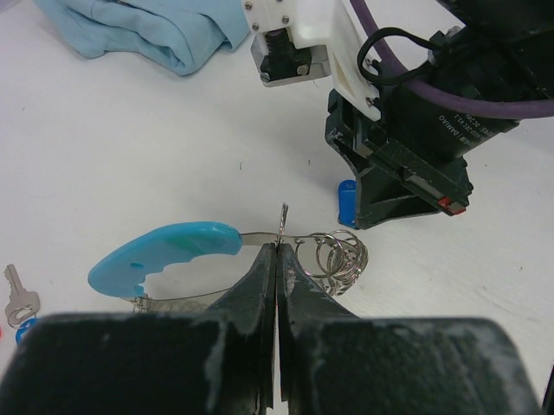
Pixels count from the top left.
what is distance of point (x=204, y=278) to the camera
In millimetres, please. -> 280 mm
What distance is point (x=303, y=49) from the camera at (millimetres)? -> 159 mm
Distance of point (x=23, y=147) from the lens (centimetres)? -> 33.6 cm
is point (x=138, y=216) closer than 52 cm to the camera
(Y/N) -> Y
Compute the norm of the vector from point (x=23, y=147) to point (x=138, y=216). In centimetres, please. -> 15.1 cm
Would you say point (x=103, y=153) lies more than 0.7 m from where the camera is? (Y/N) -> N
